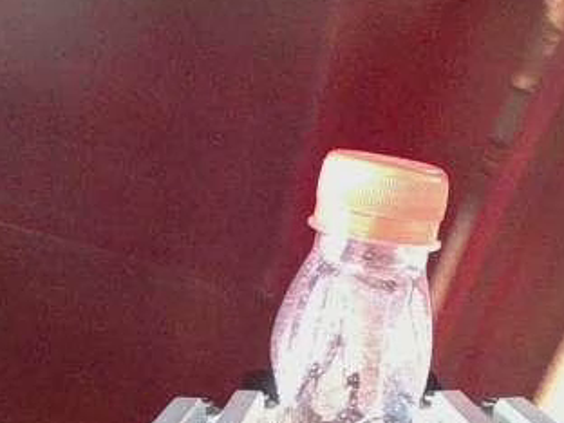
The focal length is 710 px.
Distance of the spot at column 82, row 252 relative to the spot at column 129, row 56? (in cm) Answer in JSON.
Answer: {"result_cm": 19.9}
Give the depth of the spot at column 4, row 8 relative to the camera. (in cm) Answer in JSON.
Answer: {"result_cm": 56.3}
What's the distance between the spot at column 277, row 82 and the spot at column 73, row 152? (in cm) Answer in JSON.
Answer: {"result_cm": 19.6}
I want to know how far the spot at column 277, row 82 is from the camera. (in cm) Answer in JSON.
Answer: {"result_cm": 57.4}
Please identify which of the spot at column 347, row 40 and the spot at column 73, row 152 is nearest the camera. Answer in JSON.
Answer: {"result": "spot at column 347, row 40"}
